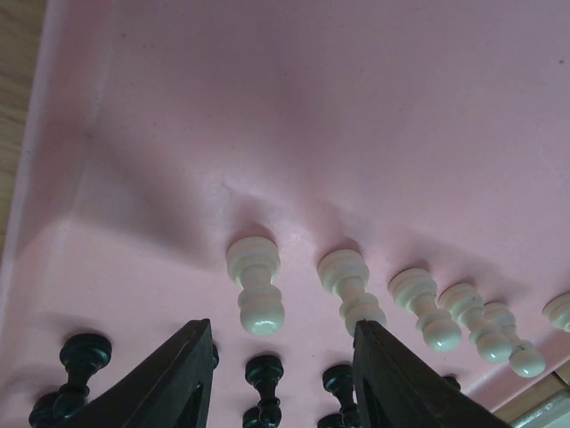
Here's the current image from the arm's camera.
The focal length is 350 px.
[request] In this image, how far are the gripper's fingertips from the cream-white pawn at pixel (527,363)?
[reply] about 9.8 cm
